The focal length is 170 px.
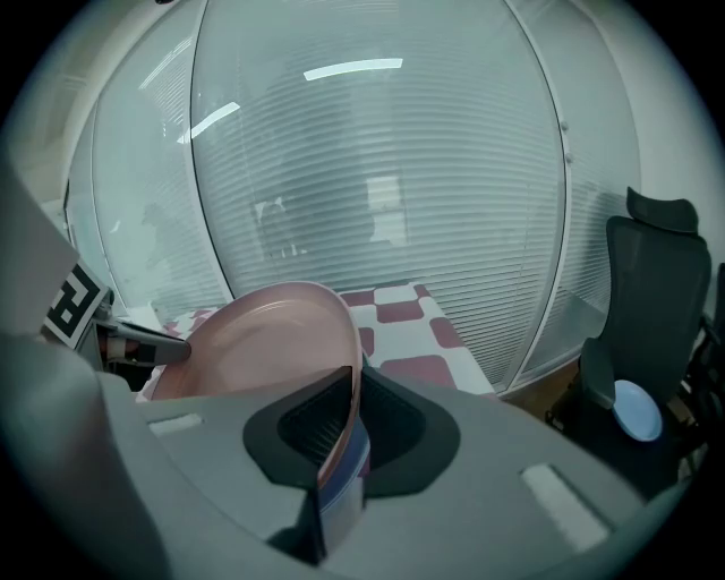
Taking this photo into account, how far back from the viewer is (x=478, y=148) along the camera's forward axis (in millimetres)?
293

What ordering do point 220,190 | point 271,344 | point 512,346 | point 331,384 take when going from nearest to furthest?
point 331,384 < point 271,344 < point 220,190 < point 512,346

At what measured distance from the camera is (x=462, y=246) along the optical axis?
0.399 metres

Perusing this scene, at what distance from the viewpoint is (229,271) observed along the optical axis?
429mm

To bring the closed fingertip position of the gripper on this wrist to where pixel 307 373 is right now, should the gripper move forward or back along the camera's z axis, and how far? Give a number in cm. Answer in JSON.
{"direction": "forward", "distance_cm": 3.4}

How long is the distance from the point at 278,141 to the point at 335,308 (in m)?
0.414

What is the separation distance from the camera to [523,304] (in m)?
0.474

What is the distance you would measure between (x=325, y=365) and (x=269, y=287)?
128mm

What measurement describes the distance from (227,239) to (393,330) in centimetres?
49.1

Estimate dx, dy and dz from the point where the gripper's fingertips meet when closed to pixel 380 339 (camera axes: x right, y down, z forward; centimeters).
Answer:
(3.1, 2.5, 14.5)

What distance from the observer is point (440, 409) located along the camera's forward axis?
2.21 inches

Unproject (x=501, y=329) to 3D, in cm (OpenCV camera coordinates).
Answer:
(50.0, 15.2, 51.8)

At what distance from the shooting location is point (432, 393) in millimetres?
68

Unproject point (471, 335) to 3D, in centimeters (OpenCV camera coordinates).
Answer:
(37.4, 16.8, 52.7)

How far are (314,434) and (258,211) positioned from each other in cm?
46.6

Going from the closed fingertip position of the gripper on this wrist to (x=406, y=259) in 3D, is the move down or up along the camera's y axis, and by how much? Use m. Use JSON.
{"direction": "up", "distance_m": 0.122}

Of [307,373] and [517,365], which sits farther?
[517,365]

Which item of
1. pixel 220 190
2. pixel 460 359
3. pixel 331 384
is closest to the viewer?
pixel 331 384

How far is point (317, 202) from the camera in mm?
363

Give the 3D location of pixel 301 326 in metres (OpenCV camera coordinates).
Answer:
(-0.065, 0.041, 0.171)

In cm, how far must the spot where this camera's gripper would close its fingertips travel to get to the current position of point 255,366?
11.9

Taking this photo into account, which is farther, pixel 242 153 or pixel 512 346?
pixel 512 346

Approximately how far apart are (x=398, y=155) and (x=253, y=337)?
427 mm

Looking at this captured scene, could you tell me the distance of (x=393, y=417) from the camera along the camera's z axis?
7.0 centimetres

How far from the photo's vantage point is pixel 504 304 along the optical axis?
0.473m

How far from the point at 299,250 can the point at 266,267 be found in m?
0.113

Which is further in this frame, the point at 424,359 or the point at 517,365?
the point at 517,365
